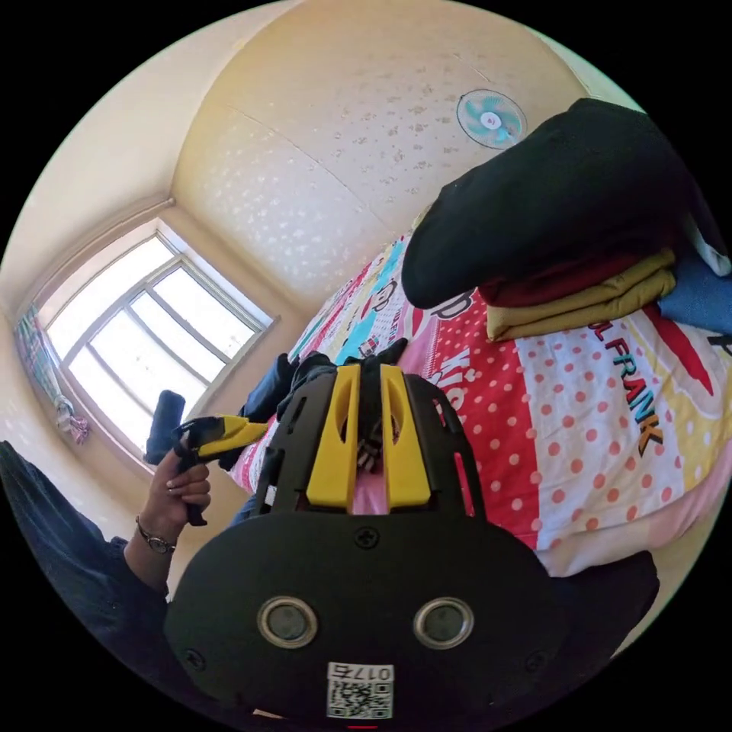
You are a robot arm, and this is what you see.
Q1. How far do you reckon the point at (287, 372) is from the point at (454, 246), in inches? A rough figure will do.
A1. 42

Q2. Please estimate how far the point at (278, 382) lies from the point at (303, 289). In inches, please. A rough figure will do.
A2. 83

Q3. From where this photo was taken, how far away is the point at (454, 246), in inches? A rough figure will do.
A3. 9

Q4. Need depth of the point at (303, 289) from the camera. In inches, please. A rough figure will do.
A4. 106

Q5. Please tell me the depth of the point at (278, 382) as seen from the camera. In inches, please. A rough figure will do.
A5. 40

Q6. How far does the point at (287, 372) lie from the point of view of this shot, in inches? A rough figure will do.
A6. 44

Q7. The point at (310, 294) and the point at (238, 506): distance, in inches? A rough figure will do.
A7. 107

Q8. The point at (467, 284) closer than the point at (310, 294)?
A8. Yes.

